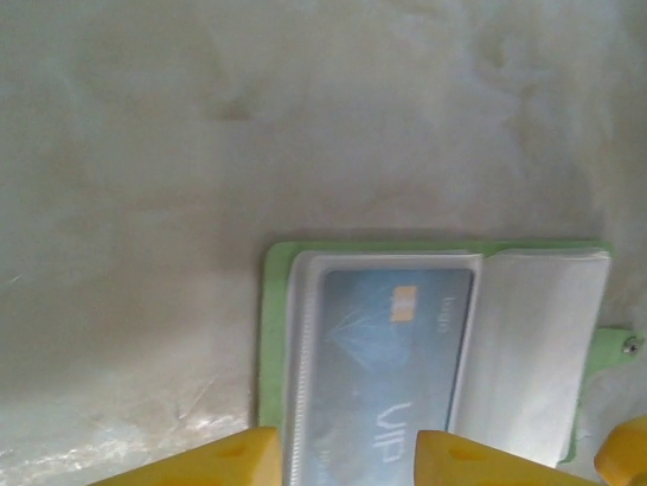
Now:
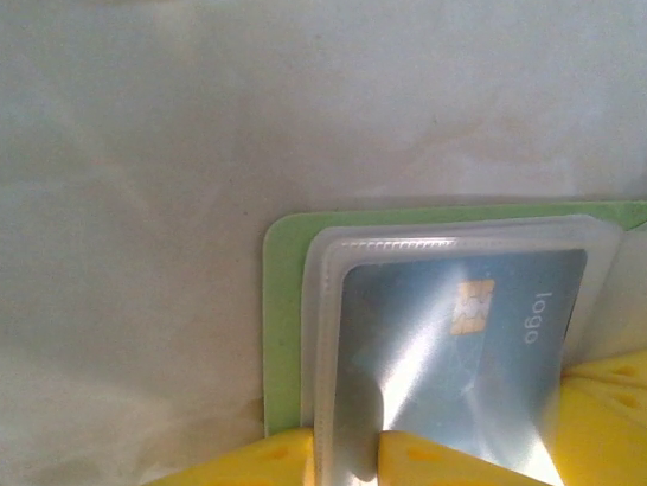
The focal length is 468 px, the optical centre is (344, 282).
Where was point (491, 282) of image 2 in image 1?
[414, 287]
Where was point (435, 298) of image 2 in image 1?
[381, 295]
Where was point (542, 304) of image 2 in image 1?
[448, 304]
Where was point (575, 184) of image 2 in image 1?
[461, 230]
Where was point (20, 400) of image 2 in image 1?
[125, 349]
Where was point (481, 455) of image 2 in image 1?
[412, 414]
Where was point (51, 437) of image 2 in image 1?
[138, 380]
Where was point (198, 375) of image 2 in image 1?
[234, 341]
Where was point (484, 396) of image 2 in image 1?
[412, 367]
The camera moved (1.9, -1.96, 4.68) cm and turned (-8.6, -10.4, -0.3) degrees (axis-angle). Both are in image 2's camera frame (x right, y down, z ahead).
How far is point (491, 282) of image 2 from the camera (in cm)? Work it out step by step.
In image 1: (414, 287)
Lens distortion: small
Corrected for the turn = (414, 287) rotated by (8.6, 10.4, 0.3) degrees = (506, 215)
Parallax in y = 215 - 282 = -67 px
Pixels from centre = 215 - 282 = -67 px
Depth = (focal length * move down - pixels from centre * move ahead) / parallax = (468 * (-1.96) - (-67) * 4.68) / (-67) = (-917.28 - (-313.56)) / (-67) = -603.72 / (-67) = 9.0 cm
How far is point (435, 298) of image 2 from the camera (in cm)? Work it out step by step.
In image 1: (381, 295)
Lens distortion: small
Corrected for the turn = (381, 295) rotated by (8.6, 10.4, 0.3) degrees = (470, 224)
Parallax in y = 224 - 298 = -74 px
Pixels from centre = 224 - 282 = -58 px
Depth = (focal length * move down - pixels from centre * move ahead) / parallax = (468 * (-1.96) - (-58) * 4.68) / (-74) = (-917.28 - (-271.44)) / (-74) = -645.84 / (-74) = 8.7 cm
